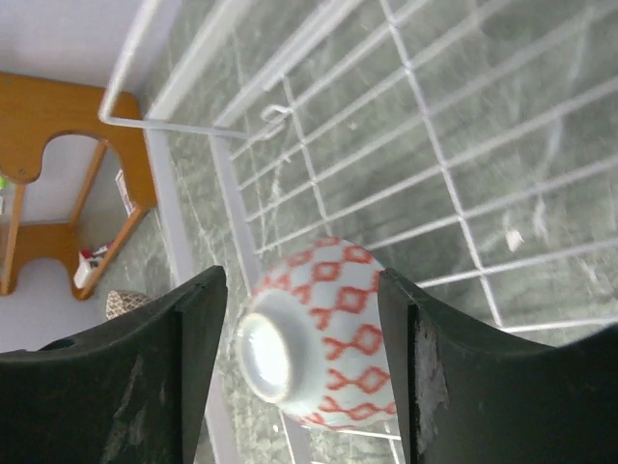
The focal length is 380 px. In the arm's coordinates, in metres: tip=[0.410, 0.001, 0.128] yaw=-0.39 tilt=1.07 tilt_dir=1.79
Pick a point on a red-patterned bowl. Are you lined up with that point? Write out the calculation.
Red-patterned bowl: at (310, 347)
Spot straight below the gripper: (450, 246)
Error right in the picture ~ -0.023 m
Error up in the picture ~ -0.044 m
Picture right, in the arm's axes = (cos(yaw), sin(yaw)) = (cos(-0.39), sin(-0.39)) = (0.925, -0.380)
Picture up, in the arm's axes = (-sin(yaw), cos(yaw)) = (0.380, 0.925)
Move = error right * picture right + error up * picture up = -0.023 * (0.925, -0.380) + (-0.044) * (0.380, 0.925) = (-0.038, -0.032) m
New position = tip + move = (0.410, 0.001) + (-0.038, -0.032) = (0.372, -0.031) m
Distance to move = sqrt((-0.038)**2 + (-0.032)**2) = 0.050 m
Lined up (within 0.02 m)? 0.050 >= 0.02, so no
